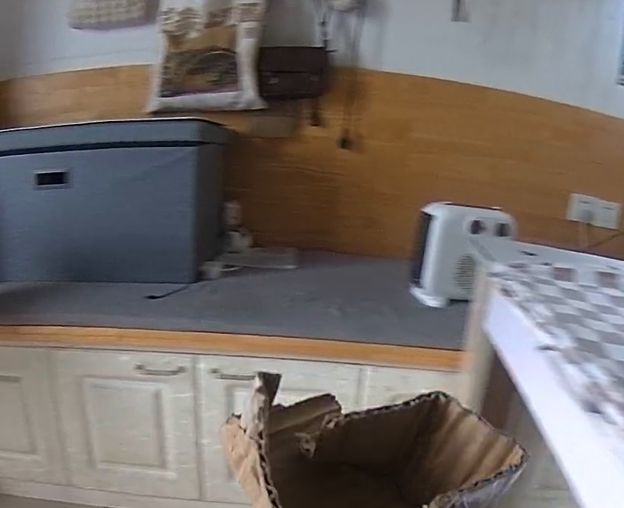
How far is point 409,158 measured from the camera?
5.427ft

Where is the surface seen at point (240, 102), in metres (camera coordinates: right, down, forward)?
(-0.199, -0.427, 1.542)

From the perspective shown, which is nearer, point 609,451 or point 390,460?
point 390,460

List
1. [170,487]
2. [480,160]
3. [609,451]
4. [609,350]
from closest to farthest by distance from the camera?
1. [609,451]
2. [609,350]
3. [170,487]
4. [480,160]

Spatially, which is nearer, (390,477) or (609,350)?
(390,477)

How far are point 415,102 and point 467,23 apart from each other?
0.30 m

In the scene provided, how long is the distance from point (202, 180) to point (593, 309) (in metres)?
0.97

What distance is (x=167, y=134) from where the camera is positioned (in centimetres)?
128.9

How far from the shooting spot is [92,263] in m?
1.36

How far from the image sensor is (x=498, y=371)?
1.05 meters

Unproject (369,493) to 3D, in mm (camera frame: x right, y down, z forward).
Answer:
(16, 68, 152)

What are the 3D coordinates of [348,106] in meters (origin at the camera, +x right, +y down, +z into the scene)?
(0.097, -0.433, 1.626)

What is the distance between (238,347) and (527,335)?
0.64 m

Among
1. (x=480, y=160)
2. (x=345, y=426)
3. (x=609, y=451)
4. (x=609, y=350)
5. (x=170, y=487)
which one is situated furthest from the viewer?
(x=480, y=160)

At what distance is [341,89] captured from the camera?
161.5 centimetres

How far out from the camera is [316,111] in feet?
5.35

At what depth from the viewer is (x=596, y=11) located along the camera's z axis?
152.9 centimetres

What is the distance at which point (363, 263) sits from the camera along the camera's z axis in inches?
63.69

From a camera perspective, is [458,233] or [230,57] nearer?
[458,233]

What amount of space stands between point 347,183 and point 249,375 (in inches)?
27.99

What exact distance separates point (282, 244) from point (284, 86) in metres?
0.47

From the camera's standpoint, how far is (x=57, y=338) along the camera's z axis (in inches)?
45.81

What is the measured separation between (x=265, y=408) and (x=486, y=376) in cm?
95.2
